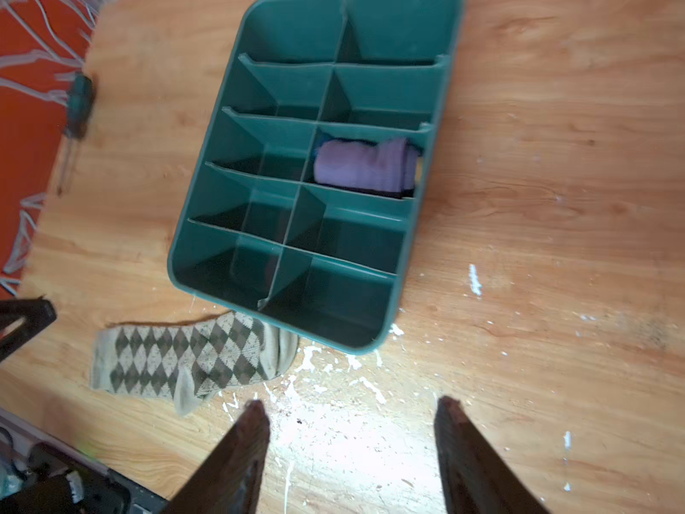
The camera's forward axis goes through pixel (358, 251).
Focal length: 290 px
Where would the diamond-patterned sock be in the camera's coordinate system (x right, y down, z forward)? Give x, y, z in cm.

(-21.5, 13.1, 35.4)

